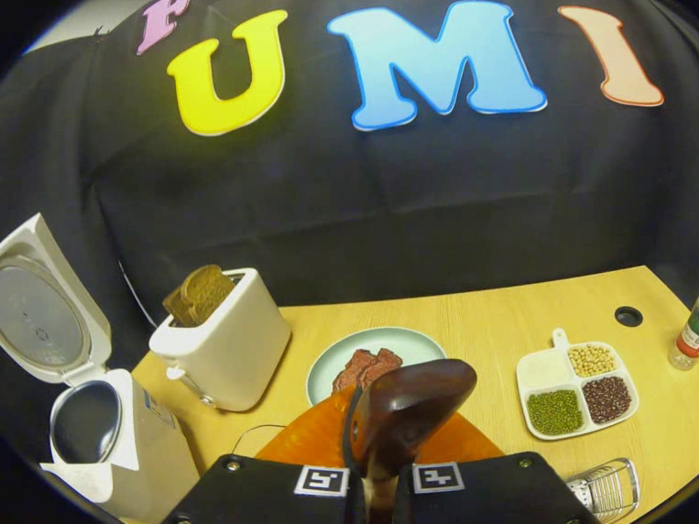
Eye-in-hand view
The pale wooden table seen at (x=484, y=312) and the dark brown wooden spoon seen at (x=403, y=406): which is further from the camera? The pale wooden table.
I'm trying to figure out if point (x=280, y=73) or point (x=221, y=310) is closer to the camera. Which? Point (x=221, y=310).
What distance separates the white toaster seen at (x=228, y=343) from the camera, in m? ~0.351 meters.
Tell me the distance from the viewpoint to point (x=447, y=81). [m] ~0.367 meters.
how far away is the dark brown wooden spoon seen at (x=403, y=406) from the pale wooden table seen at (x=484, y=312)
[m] ~0.427 meters.
